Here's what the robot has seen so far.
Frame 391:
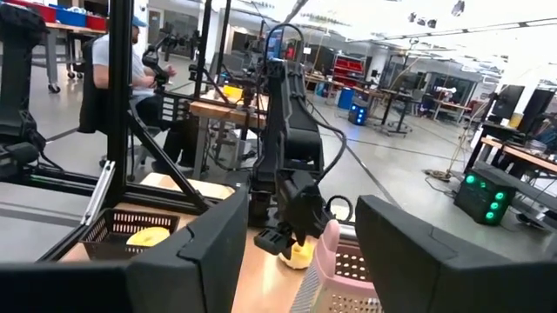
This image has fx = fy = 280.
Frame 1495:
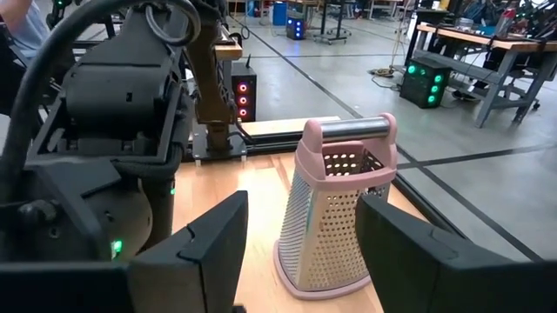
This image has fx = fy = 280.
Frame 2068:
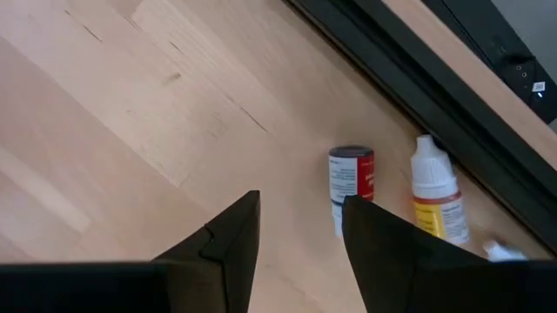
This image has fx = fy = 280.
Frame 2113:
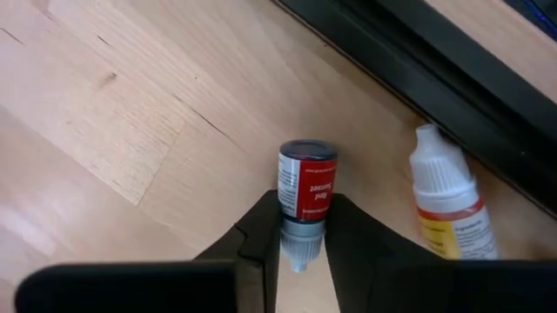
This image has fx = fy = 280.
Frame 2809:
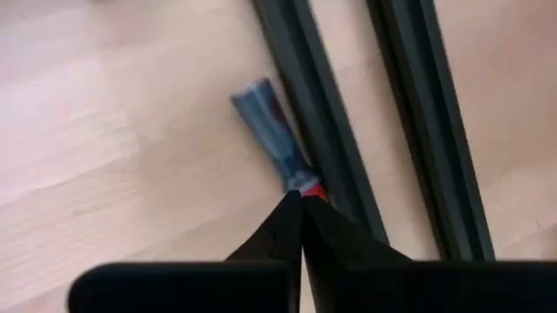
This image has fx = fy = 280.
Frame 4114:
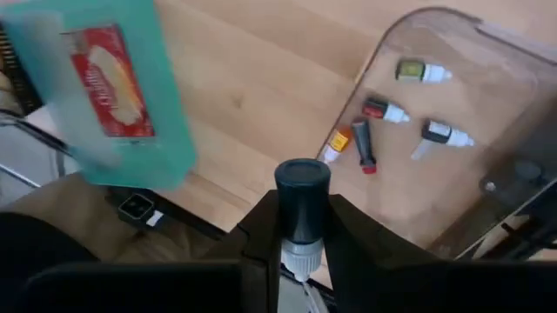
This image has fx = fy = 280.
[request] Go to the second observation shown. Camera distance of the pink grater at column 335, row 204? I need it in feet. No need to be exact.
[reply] Somewhere near 1 ft.
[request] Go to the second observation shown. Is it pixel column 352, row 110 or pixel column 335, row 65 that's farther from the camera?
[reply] That would be pixel column 335, row 65.
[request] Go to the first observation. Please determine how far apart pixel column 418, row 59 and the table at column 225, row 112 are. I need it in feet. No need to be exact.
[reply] Around 16 ft, point to point.
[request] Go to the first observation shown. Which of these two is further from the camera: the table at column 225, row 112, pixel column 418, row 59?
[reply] Pixel column 418, row 59 is the farther one.
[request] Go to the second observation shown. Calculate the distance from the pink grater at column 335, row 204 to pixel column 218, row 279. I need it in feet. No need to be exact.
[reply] Estimated: 1 ft.
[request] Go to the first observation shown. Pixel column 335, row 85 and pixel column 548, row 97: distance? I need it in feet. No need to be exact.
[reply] Close to 11 ft.
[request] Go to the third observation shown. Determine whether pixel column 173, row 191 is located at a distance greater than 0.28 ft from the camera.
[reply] yes
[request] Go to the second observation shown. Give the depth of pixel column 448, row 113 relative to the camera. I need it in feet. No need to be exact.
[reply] The camera is 11 ft from pixel column 448, row 113.
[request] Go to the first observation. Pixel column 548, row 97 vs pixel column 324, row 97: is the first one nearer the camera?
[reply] yes
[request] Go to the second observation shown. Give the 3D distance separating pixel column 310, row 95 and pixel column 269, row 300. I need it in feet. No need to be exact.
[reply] Best guess: 11 ft.
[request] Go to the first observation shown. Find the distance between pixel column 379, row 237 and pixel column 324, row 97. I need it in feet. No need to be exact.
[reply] Best guess: 21 ft.
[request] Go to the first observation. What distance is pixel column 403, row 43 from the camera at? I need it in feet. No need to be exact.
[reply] It's about 17 ft away.
